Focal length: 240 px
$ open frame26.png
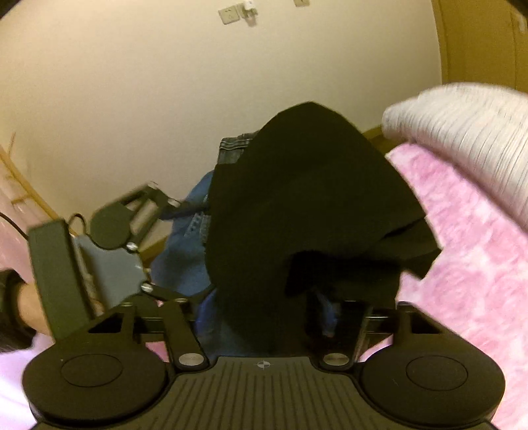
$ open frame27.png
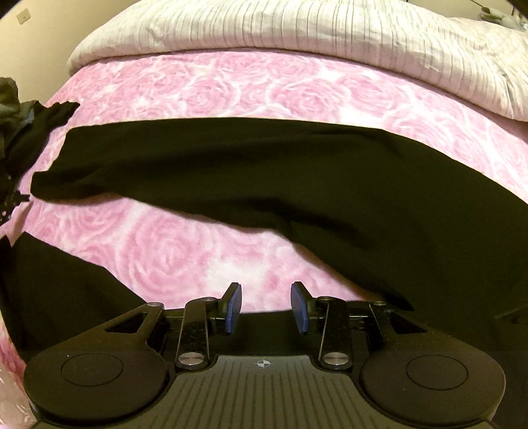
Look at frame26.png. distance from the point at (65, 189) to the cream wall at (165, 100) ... 29.7 inches.
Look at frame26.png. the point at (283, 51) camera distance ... 40.2 inches.
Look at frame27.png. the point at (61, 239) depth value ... 11.2 inches.
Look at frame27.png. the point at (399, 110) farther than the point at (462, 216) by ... 3.7 inches.
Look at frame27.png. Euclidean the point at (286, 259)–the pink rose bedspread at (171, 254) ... 4.8 inches.
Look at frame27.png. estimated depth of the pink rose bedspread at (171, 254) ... 10.1 inches.
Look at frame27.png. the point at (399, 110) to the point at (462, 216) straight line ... 8.0 inches.
